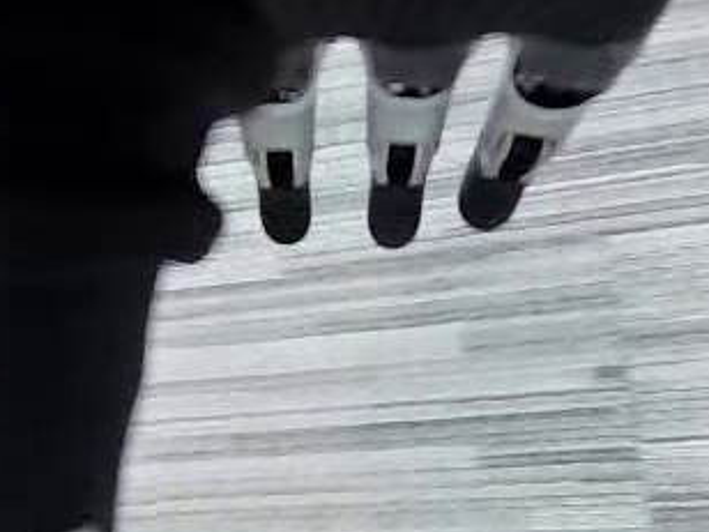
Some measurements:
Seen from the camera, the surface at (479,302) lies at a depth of 63.8 cm.
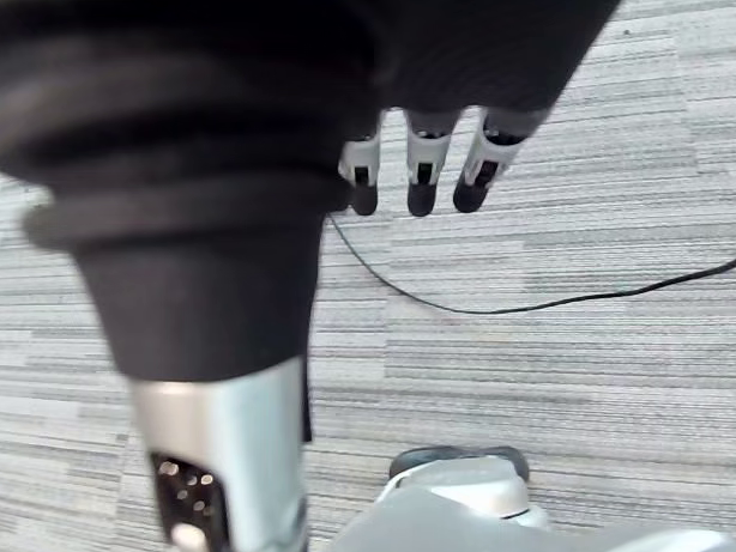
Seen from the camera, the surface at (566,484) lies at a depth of 45.7 cm.
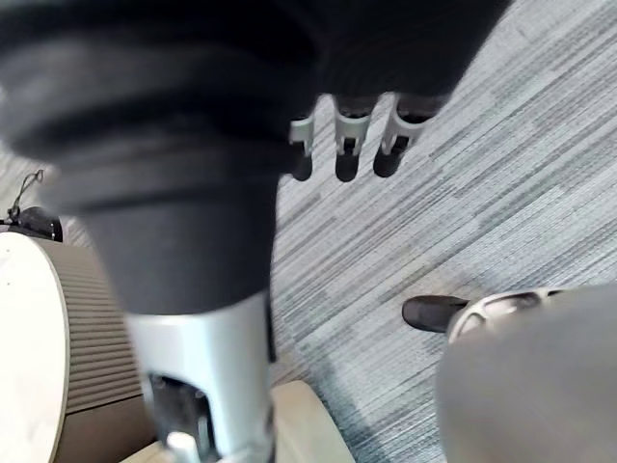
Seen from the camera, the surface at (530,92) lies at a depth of 52.9 cm.
